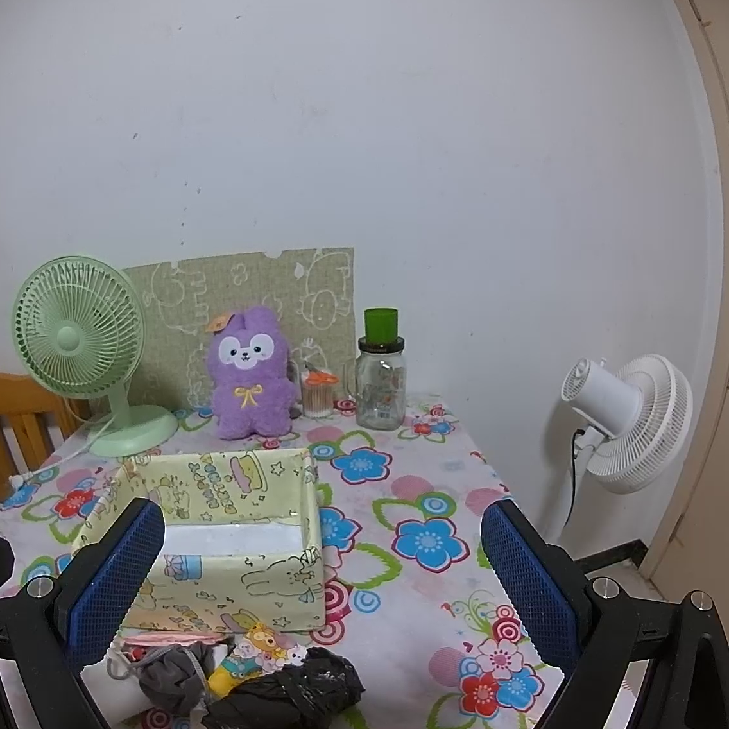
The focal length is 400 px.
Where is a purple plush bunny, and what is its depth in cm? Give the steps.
Pixel: (251, 379)
Endpoints: (211, 378), (287, 369)
Apparent span = √((287 - 211)² + (378 - 369)²) = 77 px
True span ≈ 12.5 cm
Depth = focal length · true span / apparent span = 400 · 12.5 / 77 = 64.9 cm
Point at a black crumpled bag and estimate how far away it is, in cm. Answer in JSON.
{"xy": [287, 697], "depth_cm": 19.0}
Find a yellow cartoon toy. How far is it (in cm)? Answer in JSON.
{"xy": [248, 655], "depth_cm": 23.2}
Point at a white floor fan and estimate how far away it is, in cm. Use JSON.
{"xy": [620, 421], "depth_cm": 57.7}
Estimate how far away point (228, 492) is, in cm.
39.0
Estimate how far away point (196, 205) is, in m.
0.612
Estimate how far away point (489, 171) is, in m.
0.603
